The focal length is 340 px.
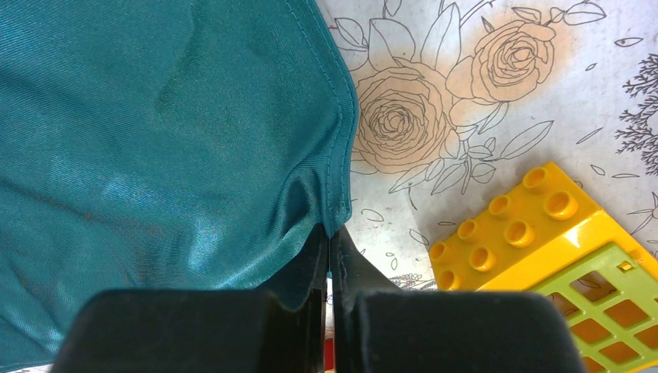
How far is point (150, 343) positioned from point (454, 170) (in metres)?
0.12

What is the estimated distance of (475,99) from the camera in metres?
0.12

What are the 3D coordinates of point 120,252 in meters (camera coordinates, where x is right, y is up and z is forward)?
(-0.104, -0.030, 0.164)

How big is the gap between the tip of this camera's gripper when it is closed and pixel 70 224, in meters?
0.12

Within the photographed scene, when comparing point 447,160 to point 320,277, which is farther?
point 447,160

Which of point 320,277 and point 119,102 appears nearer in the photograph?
point 320,277

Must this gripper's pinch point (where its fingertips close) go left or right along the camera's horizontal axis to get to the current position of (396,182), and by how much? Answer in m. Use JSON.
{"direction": "right", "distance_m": 0.027}

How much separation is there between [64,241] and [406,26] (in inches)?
7.07

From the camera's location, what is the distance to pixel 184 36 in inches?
4.26

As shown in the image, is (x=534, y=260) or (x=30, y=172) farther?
(x=30, y=172)

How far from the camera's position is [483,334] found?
3.1 centimetres

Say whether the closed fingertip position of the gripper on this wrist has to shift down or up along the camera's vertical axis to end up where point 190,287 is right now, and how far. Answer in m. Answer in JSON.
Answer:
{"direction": "down", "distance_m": 0.034}

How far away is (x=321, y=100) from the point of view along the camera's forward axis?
0.12 metres

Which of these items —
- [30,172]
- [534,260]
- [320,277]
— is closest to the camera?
[320,277]

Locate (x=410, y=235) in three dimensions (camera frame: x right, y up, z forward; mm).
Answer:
(35, -20, 151)

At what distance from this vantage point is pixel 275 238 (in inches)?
6.01

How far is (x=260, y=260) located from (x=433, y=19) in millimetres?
123

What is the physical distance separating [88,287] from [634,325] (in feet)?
0.83

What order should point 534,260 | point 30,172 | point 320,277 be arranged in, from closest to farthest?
point 320,277
point 534,260
point 30,172

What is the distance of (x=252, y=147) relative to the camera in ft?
0.43

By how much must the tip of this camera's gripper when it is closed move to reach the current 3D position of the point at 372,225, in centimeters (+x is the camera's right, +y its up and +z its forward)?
(1.8, 0.3, 0.0)

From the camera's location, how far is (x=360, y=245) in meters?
0.16

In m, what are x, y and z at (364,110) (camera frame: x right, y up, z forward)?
(0.012, 0.029, 0.120)

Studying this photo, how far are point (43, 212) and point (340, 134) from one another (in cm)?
14.0

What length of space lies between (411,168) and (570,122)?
0.191ft

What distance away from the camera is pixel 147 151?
0.13m

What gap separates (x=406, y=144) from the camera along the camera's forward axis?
0.13 meters
